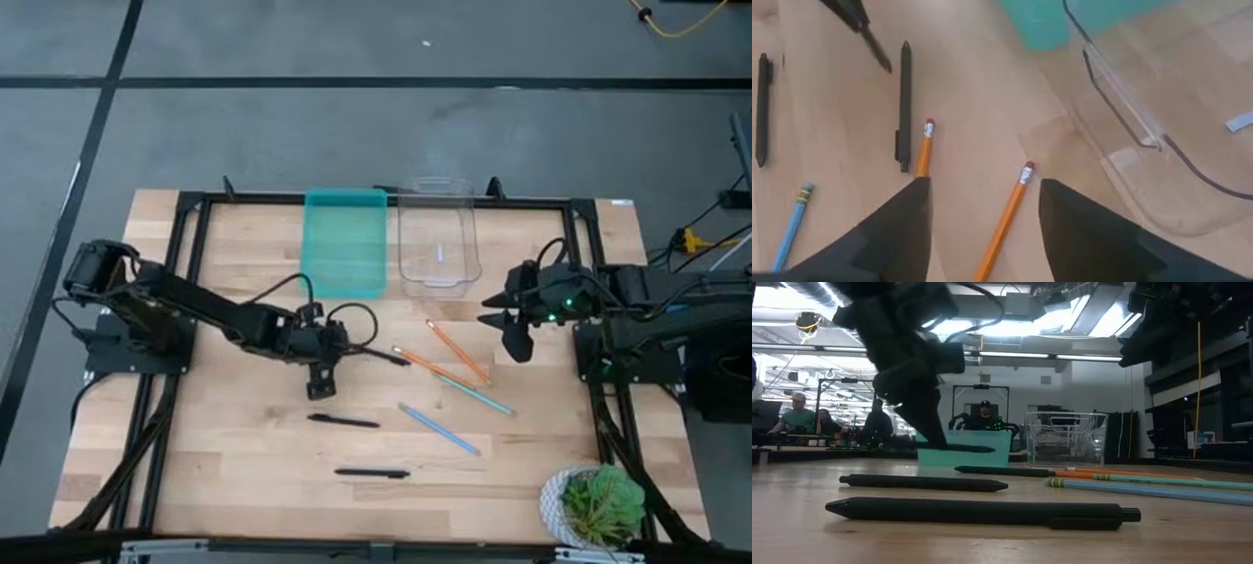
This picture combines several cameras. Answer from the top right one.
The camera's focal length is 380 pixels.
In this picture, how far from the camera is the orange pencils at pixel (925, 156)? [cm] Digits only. 31.1
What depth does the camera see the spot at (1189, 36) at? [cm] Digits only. 35.0
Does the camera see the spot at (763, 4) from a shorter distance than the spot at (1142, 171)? no
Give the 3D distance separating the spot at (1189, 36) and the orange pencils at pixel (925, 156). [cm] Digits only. 25.1
